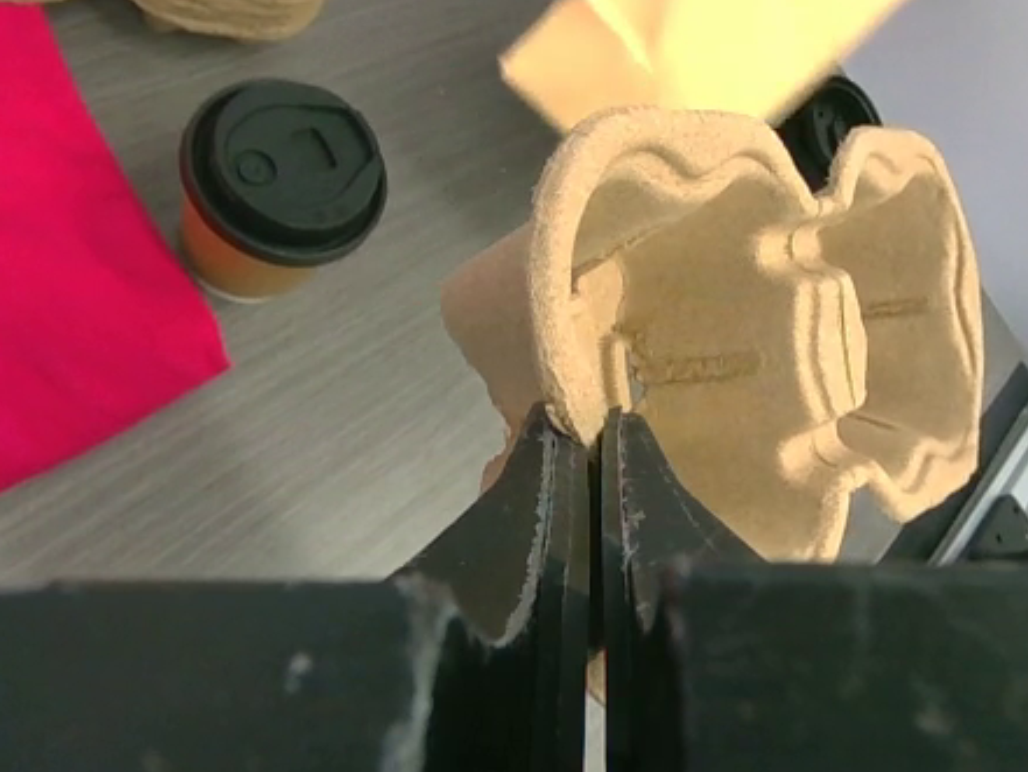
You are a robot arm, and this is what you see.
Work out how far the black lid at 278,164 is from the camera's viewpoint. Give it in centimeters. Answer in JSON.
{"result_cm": 38.9}
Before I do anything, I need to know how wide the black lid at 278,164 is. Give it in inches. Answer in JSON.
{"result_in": 3.4}
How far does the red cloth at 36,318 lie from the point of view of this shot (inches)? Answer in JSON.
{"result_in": 15.3}
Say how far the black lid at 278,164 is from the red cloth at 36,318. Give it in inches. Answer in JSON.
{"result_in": 4.8}
